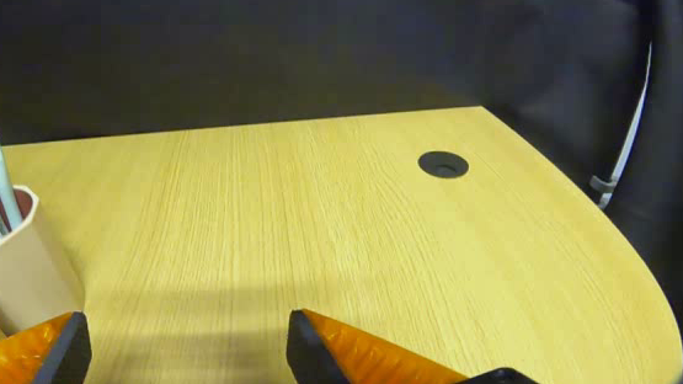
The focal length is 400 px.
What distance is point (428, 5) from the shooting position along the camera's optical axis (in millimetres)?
419

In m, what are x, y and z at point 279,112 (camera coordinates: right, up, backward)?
(-0.074, 0.111, -0.476)

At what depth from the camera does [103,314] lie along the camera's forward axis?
0.227 metres

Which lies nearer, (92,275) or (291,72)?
(92,275)

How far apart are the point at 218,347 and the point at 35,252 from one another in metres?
0.131

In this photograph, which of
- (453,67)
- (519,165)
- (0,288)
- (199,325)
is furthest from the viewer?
(453,67)

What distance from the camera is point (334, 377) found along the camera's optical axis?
10.8 cm

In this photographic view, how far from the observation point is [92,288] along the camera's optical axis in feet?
0.800

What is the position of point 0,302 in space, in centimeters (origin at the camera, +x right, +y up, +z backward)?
(-18.4, -8.3, -15.7)

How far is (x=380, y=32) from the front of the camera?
42.9 centimetres

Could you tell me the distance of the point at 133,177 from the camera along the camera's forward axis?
1.199 ft

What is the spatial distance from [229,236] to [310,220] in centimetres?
6.9

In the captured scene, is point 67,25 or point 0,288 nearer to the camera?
point 0,288

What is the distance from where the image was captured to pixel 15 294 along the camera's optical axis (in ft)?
0.531

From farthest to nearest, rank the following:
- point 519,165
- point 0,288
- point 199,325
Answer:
1. point 519,165
2. point 199,325
3. point 0,288

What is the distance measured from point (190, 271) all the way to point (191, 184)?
0.126 m

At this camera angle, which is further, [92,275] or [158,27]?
[158,27]

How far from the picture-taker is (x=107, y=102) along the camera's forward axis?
399 mm

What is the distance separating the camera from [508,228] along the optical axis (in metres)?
0.332

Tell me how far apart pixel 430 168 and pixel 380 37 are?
0.178m

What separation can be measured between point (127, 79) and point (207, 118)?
11.4 centimetres

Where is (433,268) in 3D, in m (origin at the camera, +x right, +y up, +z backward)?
(0.074, -0.065, -0.293)

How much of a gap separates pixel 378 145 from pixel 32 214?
351 mm
